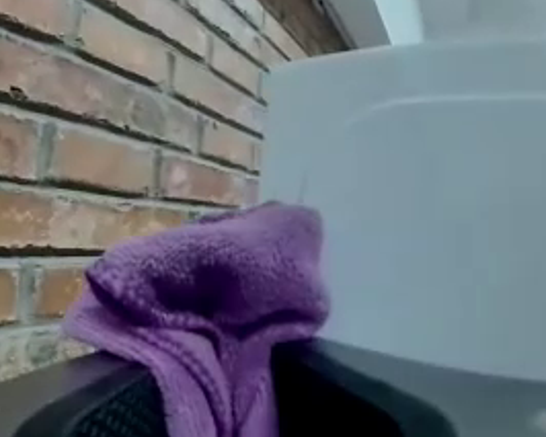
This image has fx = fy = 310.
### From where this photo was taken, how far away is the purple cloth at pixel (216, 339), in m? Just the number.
0.087

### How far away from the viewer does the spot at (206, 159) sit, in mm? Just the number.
375

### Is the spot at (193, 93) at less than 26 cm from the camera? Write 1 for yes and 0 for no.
0

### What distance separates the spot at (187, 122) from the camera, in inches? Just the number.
13.4

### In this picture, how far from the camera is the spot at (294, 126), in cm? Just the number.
12.7

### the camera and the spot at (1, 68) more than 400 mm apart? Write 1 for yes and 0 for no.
0

